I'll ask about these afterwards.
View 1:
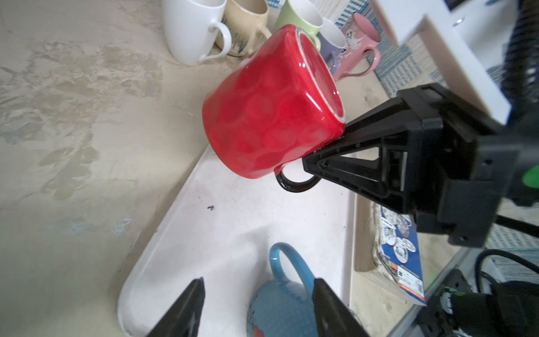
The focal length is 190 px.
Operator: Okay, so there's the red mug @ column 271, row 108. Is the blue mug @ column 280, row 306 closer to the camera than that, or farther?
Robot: farther
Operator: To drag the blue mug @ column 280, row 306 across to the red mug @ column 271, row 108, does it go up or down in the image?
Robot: up
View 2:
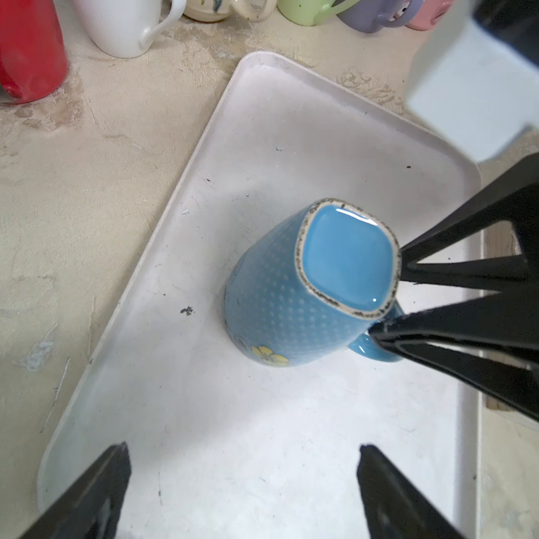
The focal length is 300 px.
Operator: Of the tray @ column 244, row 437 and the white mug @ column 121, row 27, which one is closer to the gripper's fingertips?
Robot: tray
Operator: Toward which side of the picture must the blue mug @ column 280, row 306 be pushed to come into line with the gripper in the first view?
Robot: left
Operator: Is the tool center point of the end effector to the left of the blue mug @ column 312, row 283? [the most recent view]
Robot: Yes
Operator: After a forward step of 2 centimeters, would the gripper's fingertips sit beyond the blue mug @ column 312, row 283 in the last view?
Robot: No
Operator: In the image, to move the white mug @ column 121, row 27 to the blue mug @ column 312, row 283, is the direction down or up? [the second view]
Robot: down
